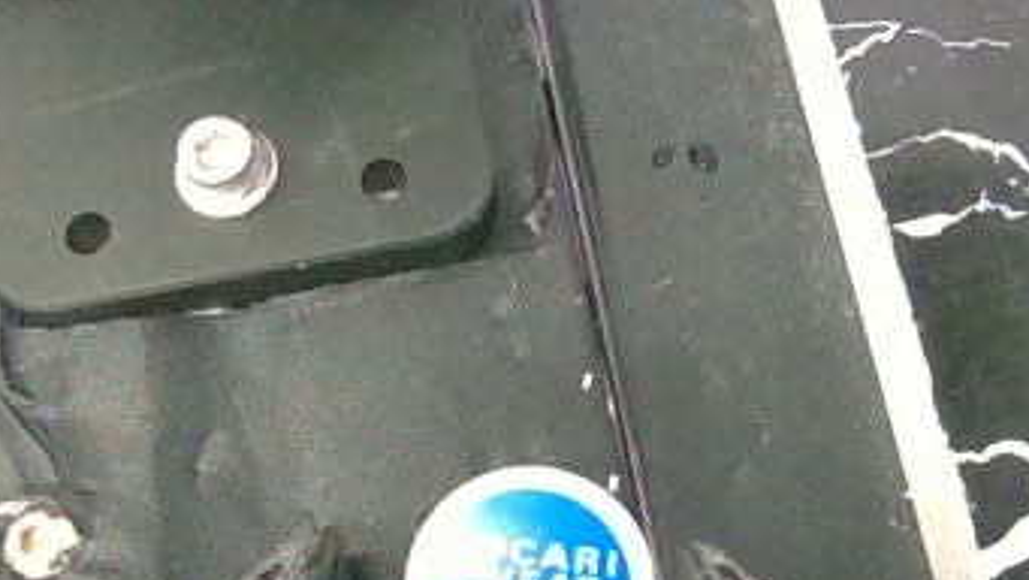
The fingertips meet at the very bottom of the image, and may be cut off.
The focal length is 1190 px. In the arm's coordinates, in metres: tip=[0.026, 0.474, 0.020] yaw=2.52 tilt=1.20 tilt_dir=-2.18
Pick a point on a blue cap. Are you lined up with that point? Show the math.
Blue cap: pixel (529, 569)
Spot straight below the gripper: (504, 571)
Error right in the picture ≈ 0.003 m
Error up in the picture ≈ -0.001 m
Picture right, in the arm's axes = (cos(yaw), sin(yaw)) = (cos(2.52), sin(2.52)) = (-0.813, 0.582)
Picture up, in the arm's axes = (-sin(yaw), cos(yaw)) = (-0.582, -0.813)
Move = error right × picture right + error up × picture up = 0.003 × (-0.813, 0.582) + (-0.001) × (-0.582, -0.813) = (-0.002, 0.003) m
Target = tip + move = (0.026, 0.474) + (-0.002, 0.003) = (0.024, 0.477) m
Length of the move = √((-0.002)² + 0.003²) = 0.004 m
Lined up (within 0.02 m)? 0.004 < 0.02, so yes
